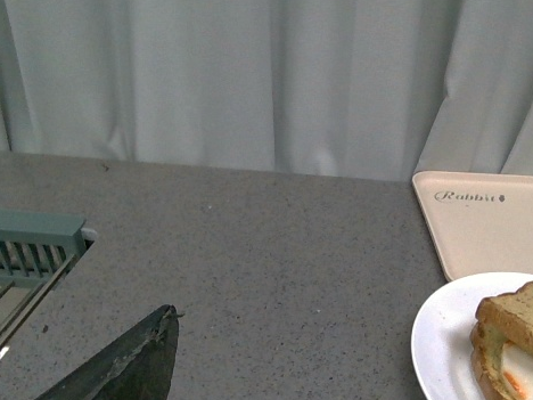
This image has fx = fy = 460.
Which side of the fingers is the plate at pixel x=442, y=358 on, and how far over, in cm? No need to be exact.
right by 9

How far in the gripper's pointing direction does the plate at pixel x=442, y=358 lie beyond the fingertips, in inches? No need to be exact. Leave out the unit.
7

